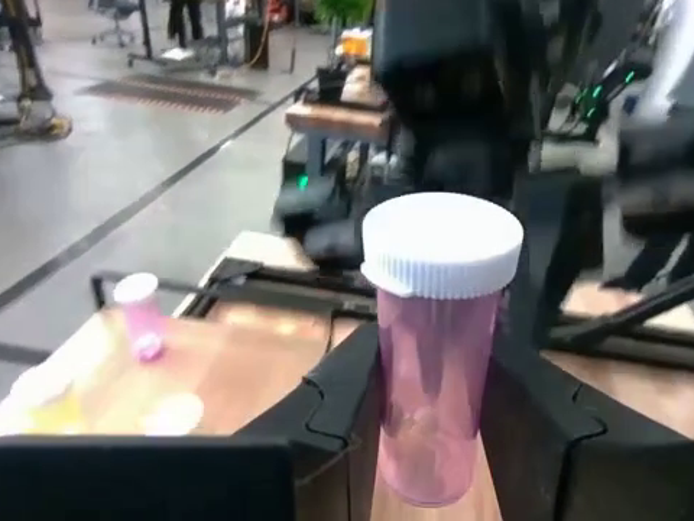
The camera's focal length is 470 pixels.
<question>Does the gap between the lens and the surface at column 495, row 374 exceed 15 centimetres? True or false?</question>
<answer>false</answer>
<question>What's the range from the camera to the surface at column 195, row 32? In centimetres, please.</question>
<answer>roughly 523.7 centimetres</answer>
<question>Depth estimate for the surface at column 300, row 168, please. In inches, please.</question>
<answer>roughly 80.3 inches</answer>
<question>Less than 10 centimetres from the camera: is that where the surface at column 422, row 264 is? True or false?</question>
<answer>true</answer>
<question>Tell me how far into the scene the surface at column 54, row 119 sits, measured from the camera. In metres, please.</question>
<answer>roughly 3.408 metres</answer>
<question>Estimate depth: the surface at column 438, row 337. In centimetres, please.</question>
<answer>roughly 7.8 centimetres</answer>
